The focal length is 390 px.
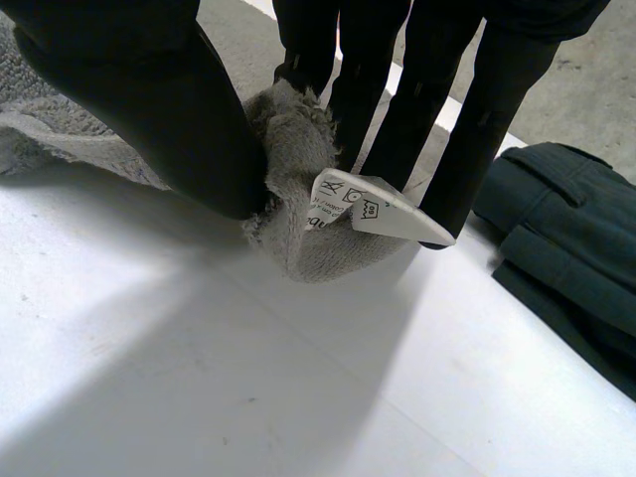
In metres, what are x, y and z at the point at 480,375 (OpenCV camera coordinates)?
(0.073, 0.062, 0.172)

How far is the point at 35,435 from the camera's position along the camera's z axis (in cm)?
10.0

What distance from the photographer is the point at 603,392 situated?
194mm

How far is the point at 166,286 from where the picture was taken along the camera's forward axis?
140 mm

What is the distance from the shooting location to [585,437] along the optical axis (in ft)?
0.566

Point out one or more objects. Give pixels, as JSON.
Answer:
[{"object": "white care label", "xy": [378, 213]}]

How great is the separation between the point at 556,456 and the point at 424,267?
97mm

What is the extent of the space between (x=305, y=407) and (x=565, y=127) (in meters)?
0.576

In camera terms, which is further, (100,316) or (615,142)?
(615,142)

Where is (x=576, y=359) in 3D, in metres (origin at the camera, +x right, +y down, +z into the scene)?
(0.137, 0.065, 0.202)

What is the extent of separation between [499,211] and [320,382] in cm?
16.0

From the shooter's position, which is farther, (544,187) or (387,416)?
(544,187)

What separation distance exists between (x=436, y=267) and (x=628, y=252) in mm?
98

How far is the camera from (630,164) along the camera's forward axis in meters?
0.521

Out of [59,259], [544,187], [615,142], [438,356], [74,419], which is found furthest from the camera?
[615,142]

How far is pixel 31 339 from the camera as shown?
0.114 meters

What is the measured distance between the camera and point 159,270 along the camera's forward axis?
0.144 m

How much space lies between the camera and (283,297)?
0.512 ft
